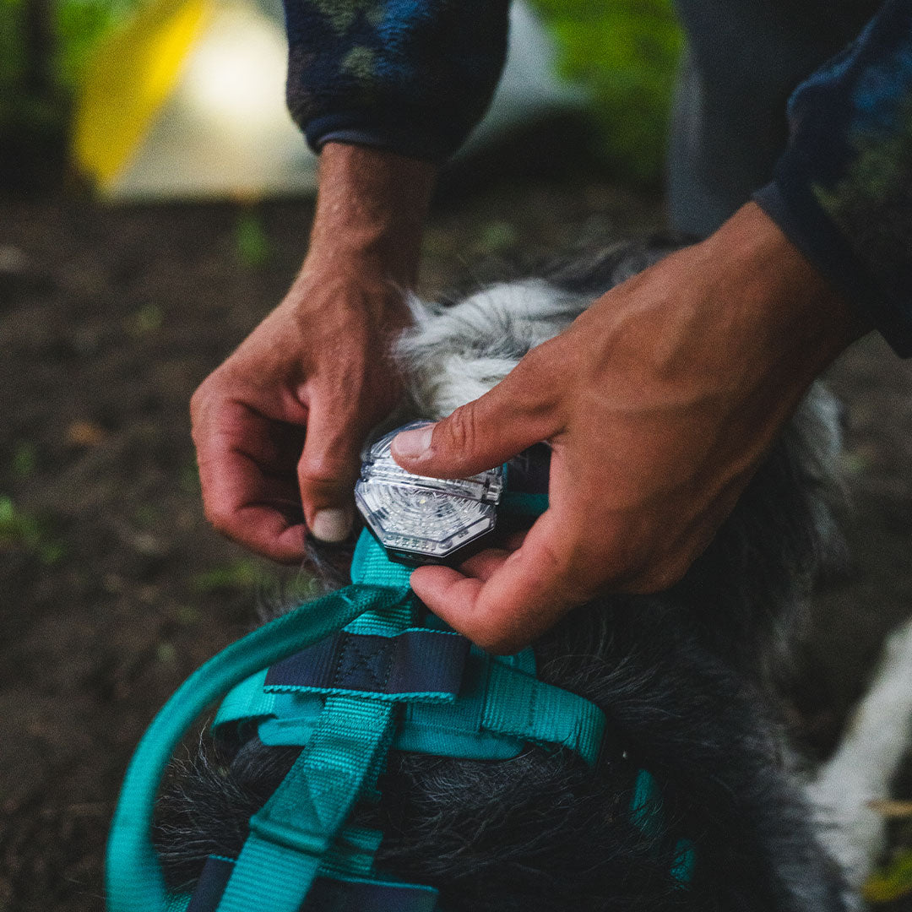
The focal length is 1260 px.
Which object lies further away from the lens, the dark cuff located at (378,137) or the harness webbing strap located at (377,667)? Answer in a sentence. Of the dark cuff located at (378,137) and the harness webbing strap located at (377,667), the camera is farther from the dark cuff.
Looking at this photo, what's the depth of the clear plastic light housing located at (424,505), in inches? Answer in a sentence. The estimated depth of the clear plastic light housing located at (424,505) from the camera is 21.6 inches.
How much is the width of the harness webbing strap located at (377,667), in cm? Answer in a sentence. The width across the harness webbing strap located at (377,667) works out to 2.5 centimetres.
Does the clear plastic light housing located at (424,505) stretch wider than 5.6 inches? no
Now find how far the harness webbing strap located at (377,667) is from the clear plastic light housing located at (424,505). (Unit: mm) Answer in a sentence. Measured point to point, the clear plastic light housing located at (424,505) and the harness webbing strap located at (377,667) are 77 millimetres apart.
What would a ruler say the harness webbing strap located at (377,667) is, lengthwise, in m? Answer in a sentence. The longest visible dimension of the harness webbing strap located at (377,667) is 0.080 metres.
